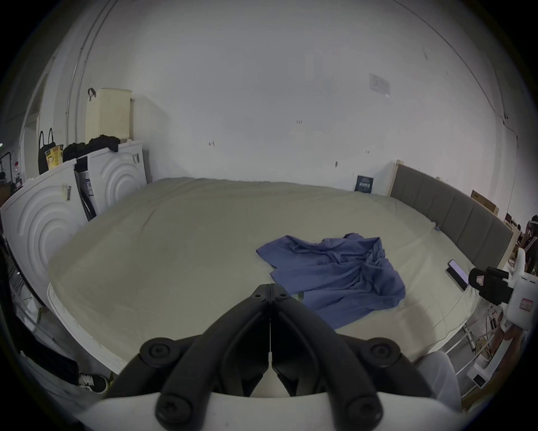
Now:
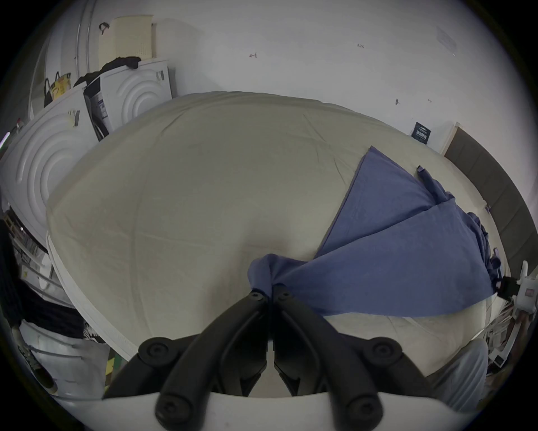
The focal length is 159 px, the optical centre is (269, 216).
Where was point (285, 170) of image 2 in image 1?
[223, 271]
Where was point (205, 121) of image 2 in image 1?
[174, 223]
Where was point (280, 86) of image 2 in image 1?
[235, 171]
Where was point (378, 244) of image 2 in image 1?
hidden
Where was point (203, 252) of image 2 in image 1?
[180, 321]
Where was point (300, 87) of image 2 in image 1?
[252, 170]
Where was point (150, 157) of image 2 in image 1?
[139, 256]
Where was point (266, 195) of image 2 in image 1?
[211, 290]
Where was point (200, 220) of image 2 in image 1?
[177, 305]
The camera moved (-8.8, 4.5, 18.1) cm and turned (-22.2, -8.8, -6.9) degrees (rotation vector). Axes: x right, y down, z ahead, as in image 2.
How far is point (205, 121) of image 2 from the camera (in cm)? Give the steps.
Same point in image 1: (174, 223)
Lens distortion: too large to triangulate
Estimated depth ≈ 39.2 cm
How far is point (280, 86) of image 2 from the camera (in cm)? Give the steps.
Same point in image 1: (235, 171)
Lens distortion: too large to triangulate
Estimated depth ≈ 80.1 cm
